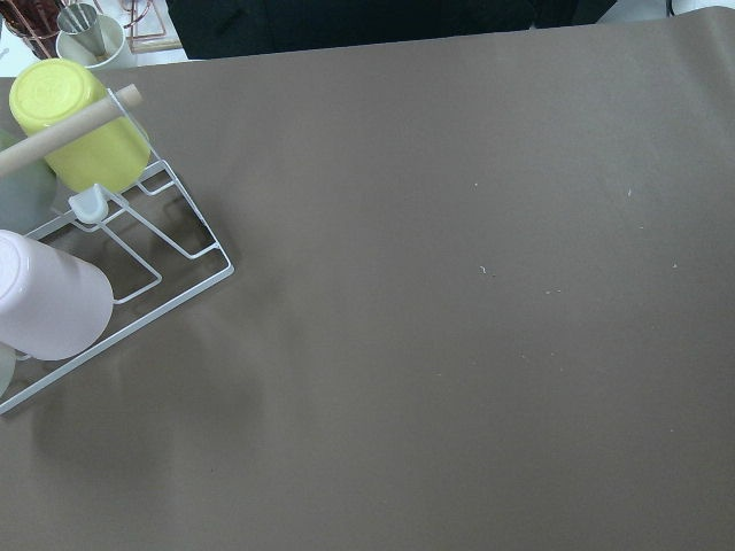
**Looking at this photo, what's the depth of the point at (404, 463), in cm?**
Around 42.9 cm

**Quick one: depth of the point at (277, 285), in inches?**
Around 18.8 in

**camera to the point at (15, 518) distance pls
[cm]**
Around 41.2 cm

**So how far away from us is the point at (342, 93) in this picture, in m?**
Around 0.544 m

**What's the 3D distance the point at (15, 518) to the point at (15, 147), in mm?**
Around 287 mm

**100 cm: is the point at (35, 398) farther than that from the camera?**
No

